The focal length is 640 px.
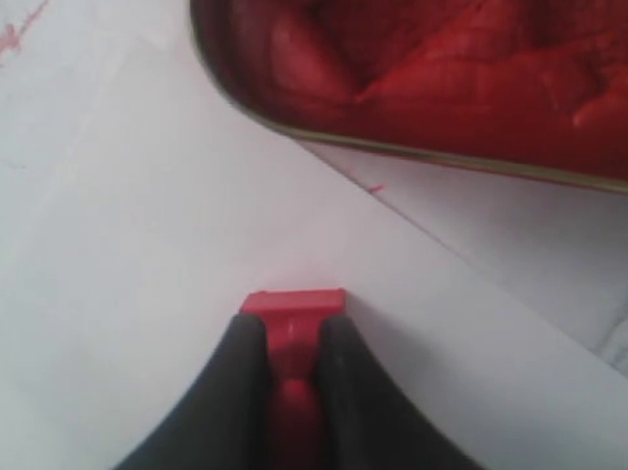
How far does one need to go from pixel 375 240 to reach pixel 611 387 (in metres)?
0.05

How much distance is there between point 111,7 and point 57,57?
14 mm

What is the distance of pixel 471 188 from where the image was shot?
0.12 metres

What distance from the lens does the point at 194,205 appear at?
125 mm

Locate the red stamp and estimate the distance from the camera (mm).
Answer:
(293, 309), 117 mm

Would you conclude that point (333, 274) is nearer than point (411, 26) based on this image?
No

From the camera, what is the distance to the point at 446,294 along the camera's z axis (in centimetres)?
12.6

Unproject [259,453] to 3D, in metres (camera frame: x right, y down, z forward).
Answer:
(-0.008, 0.034, 0.100)

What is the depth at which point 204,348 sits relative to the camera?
13.1 cm

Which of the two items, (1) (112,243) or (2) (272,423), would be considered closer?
(2) (272,423)

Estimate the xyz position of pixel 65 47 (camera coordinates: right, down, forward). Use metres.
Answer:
(-0.048, -0.036, 0.122)

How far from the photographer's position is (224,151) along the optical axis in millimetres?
123

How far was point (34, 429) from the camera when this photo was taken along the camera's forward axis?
13.6cm

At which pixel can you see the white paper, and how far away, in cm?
(130,312), 13.0 cm

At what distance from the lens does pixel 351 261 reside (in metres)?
0.13

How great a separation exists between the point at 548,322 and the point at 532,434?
0.075ft

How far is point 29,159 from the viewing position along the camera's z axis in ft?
0.41

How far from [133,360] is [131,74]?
5.8 centimetres
